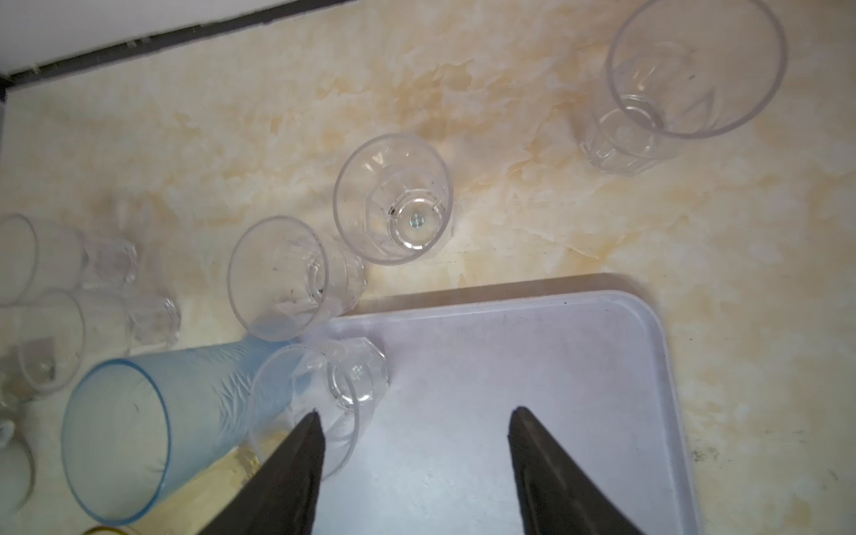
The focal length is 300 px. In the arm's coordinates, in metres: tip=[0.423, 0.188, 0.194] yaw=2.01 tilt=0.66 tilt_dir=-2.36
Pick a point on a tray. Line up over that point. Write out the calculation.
Tray: pixel (569, 355)
Spot straight below the gripper: (463, 346)
Offset right in the picture ≈ 0.084 m
Offset up in the picture ≈ -0.004 m
Picture right, in the arm's axes = (cos(yaw), sin(yaw)) = (cos(2.01), sin(2.01)) = (-0.425, 0.905)
Picture up, in the arm's axes = (-sin(yaw), cos(yaw)) = (-0.905, -0.425)
Move = offset right × picture right + offset up × picture up = 0.084 × (-0.425, 0.905) + (-0.004) × (-0.905, -0.425) = (-0.032, 0.078) m
Goal = tip + move = (0.423, 0.188) + (-0.032, 0.078) = (0.391, 0.266) m
Length of the move = √((-0.032)² + 0.078²) = 0.084 m
Already lined up (within 0.02 m)? 0.084 ≥ 0.02, so no
